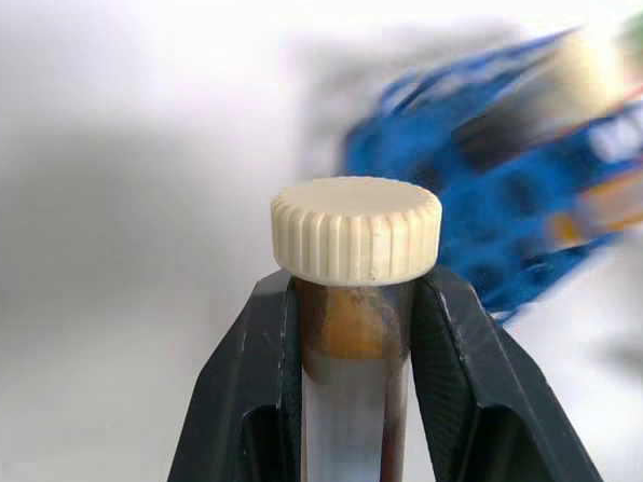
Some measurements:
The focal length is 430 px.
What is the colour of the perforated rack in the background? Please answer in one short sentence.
The perforated rack is blue.
From point (354, 388), how far is the cream cap at (357, 228)? Measure in centimetres. Tell me briefly.
Estimated: 3.3 centimeters.
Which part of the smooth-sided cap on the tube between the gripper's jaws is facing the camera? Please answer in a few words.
Its top, but its sides are ridged.
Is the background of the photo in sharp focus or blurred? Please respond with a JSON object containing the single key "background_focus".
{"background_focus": "blurred"}
